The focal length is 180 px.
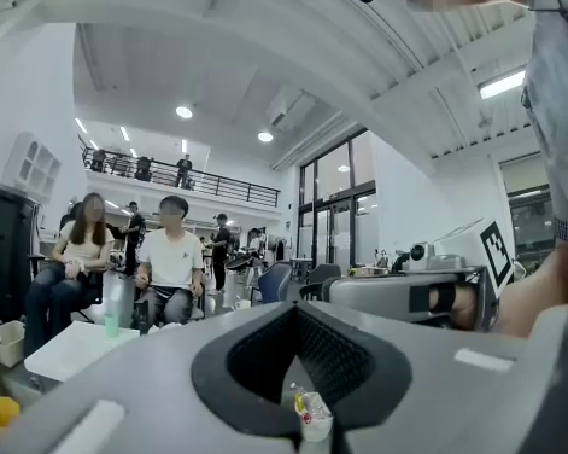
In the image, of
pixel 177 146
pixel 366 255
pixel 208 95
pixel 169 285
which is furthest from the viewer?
pixel 177 146

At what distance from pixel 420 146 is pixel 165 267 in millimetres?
3527

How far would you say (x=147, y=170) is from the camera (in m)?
5.39

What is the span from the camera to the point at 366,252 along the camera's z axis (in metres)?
4.22

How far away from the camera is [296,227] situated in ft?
22.08

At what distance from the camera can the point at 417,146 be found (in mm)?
2192

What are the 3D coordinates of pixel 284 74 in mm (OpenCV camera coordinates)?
(-16, -1303, 1255)

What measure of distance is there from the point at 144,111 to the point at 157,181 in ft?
8.61

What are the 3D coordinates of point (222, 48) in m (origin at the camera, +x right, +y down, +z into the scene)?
(-0.510, -1.383, 1.018)

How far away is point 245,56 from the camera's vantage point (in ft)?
3.58

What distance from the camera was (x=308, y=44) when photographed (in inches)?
43.64

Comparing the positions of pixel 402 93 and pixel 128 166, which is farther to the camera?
pixel 128 166

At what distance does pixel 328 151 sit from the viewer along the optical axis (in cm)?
582.0

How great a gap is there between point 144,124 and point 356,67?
23.402 feet

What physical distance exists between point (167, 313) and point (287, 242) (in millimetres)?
5888

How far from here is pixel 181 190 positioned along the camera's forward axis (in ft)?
18.59

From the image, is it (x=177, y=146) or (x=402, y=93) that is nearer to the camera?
(x=402, y=93)

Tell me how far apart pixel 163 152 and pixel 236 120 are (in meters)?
3.39

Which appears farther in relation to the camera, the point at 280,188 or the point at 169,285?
the point at 280,188

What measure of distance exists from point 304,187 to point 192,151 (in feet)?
16.31

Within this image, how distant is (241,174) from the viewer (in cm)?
729.8

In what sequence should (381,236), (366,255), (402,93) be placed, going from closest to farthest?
(402,93) → (381,236) → (366,255)

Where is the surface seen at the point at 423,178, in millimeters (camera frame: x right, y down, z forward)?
(2676, -903, 2845)
